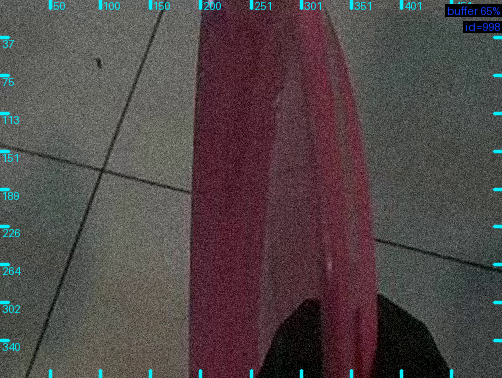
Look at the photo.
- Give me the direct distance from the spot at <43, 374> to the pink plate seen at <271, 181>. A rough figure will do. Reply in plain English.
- The 3D distance between the spot at <43, 374> and the pink plate seen at <271, 181> comes to 62 cm.
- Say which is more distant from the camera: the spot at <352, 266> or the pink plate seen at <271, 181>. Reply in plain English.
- Of the spot at <352, 266> and the pink plate seen at <271, 181>, the more remote from the camera is the pink plate seen at <271, 181>.
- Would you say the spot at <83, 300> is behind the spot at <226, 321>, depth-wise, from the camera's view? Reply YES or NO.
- YES.
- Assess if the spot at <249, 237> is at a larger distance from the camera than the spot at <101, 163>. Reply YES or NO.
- NO.
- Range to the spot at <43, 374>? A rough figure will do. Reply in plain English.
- From where the picture was taken, the spot at <43, 374> is about 70 cm away.
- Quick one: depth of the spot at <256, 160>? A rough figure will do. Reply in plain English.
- Seen from the camera, the spot at <256, 160> lies at a depth of 17 cm.
